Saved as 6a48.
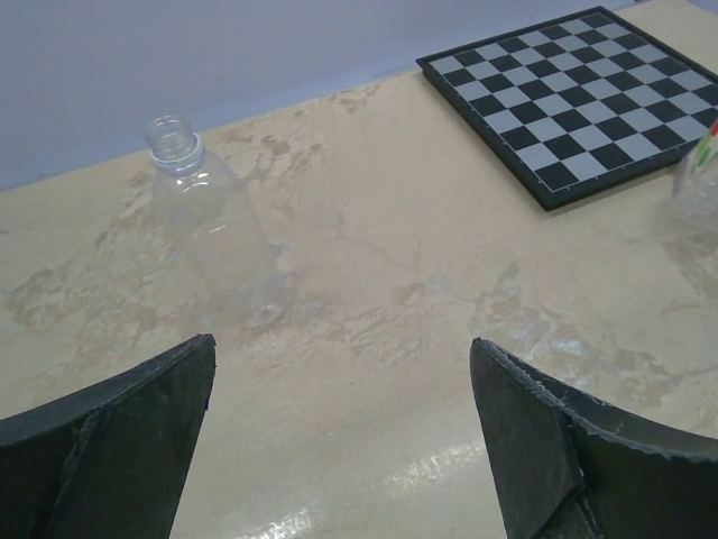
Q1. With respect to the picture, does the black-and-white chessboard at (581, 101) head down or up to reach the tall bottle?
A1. Down.

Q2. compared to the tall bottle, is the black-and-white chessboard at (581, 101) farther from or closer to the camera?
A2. Farther.

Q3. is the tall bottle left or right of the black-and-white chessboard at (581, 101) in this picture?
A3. Left.

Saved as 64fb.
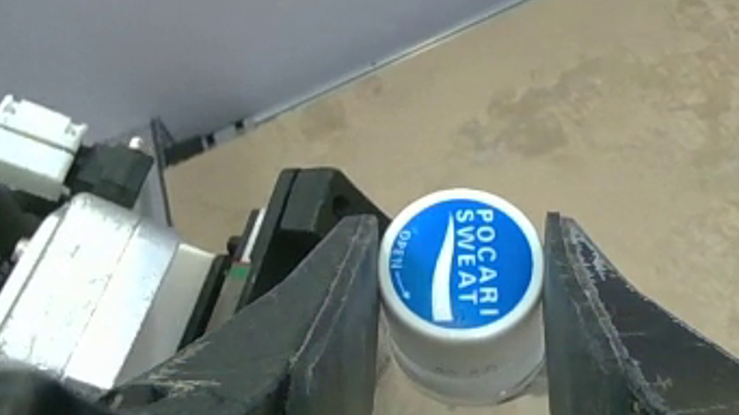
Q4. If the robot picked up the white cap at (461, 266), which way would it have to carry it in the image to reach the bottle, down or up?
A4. Down.

